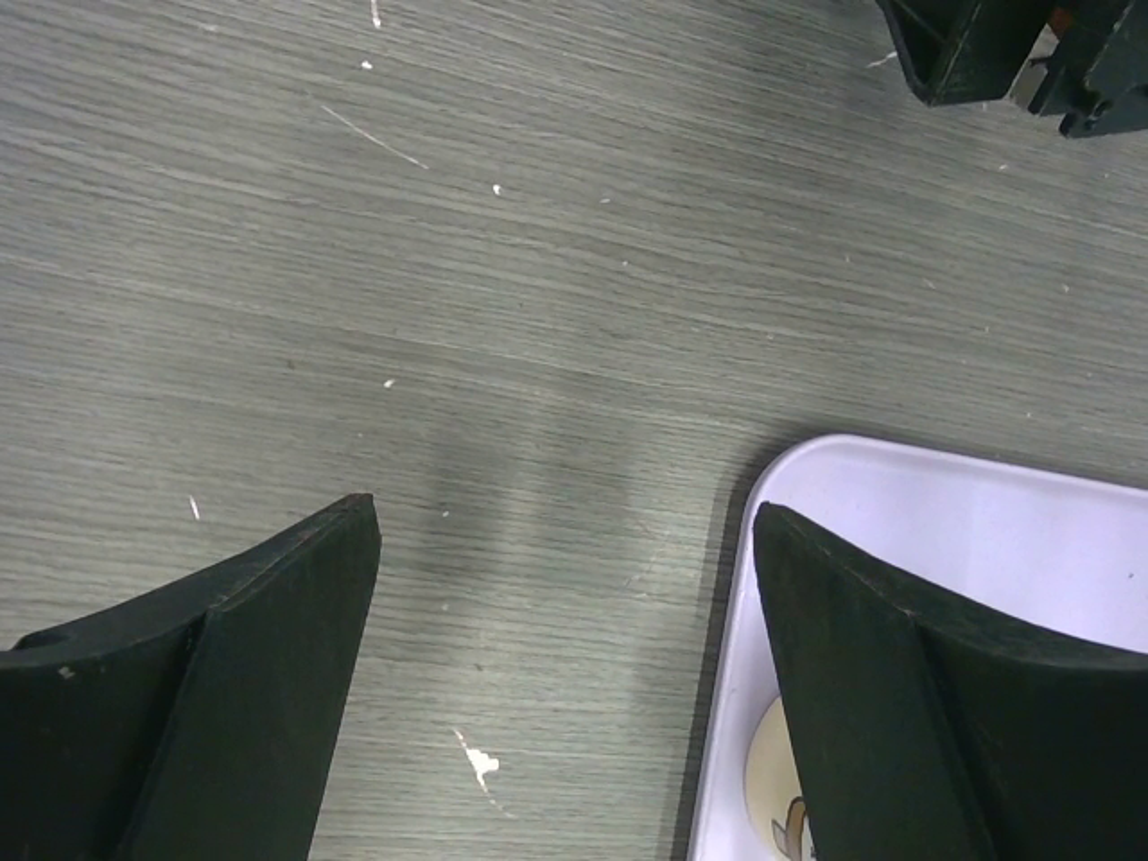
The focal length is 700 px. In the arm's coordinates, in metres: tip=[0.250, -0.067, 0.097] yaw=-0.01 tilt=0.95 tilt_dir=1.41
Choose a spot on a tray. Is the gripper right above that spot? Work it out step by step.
Tray: at (1046, 547)
Where the gripper would land: (511, 496)
Offset right in the image ≈ 0.206 m
Offset up in the image ≈ -0.019 m
Image right, in the arm's axes = (cos(yaw), sin(yaw)) = (cos(-0.01), sin(-0.01)) = (1.000, -0.010)
Image up, in the arm's axes = (-sin(yaw), cos(yaw)) = (0.010, 1.000)
Move = offset right × image right + offset up × image up = 0.206 × (1.000, -0.010) + (-0.019) × (0.010, 1.000) = (0.206, -0.021) m
Target = tip + move = (0.250, -0.067) + (0.206, -0.021) = (0.456, -0.088) m
Distance to move = √(0.206² + (-0.021)²) = 0.207 m
Lined up (within 0.02 m)? 0.207 ≥ 0.02, so no
